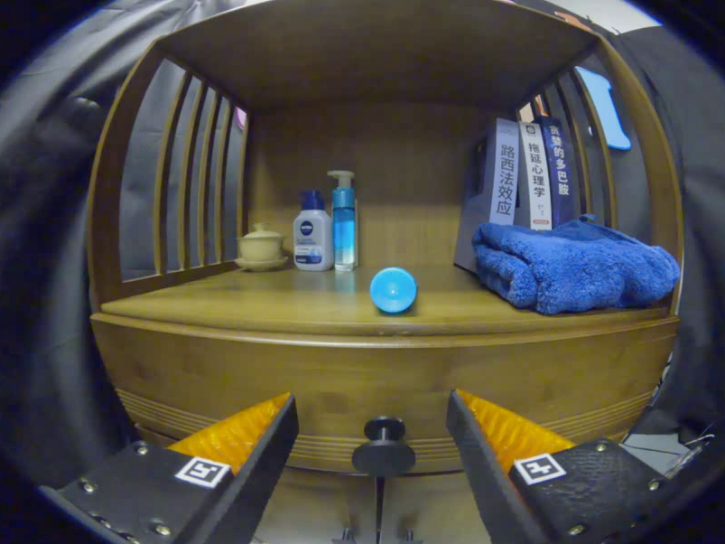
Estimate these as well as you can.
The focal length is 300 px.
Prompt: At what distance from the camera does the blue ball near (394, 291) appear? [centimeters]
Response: around 19.6 cm

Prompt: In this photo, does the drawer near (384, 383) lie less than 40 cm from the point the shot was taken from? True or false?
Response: true

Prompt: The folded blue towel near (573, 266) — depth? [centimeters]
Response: around 16.7 cm

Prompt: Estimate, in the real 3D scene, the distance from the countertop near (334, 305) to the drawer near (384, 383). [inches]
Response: around 3.4 in

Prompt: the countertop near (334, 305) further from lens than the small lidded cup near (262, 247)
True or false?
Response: false

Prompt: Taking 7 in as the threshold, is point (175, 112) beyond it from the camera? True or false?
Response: true

